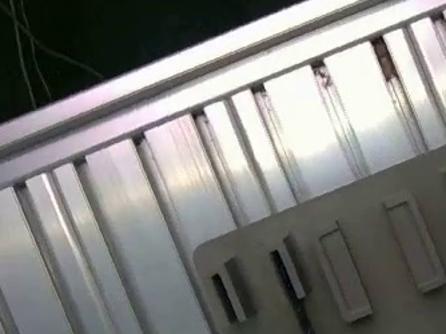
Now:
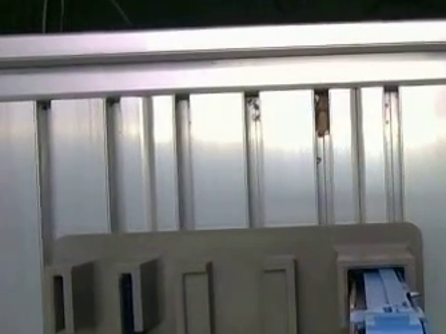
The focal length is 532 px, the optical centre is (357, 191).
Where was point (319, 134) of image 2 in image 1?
[388, 78]
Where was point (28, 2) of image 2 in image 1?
[15, 100]
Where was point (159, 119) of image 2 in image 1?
[244, 115]
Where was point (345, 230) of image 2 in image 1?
[442, 152]
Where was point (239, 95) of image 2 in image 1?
[307, 68]
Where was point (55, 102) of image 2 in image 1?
[148, 132]
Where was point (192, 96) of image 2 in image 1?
[267, 84]
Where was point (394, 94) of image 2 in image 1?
[440, 20]
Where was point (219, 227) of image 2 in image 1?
[331, 190]
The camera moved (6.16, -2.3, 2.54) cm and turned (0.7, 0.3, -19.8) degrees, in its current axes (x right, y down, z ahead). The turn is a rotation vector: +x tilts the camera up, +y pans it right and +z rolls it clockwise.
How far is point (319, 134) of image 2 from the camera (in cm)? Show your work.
In image 1: (388, 78)
Lens distortion: small
Corrected for the turn = (388, 78) rotated by (-0.7, -0.3, 19.8) degrees = (420, 101)
Parallax in x = 420 - 319 = 101 px
Pixels from centre = 420 - 357 = 63 px
Depth = (focal length * move right - pixels from centre * move ahead) / parallax = (532 * 6.16 - 63 * 2.54) / 101 = (3277.12 - 160.02) / 101 = 3117.1 / 101 = 30.9 cm
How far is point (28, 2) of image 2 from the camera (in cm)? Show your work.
In image 1: (15, 100)
Lens distortion: too large to triangulate
Depth ~ 112.7 cm
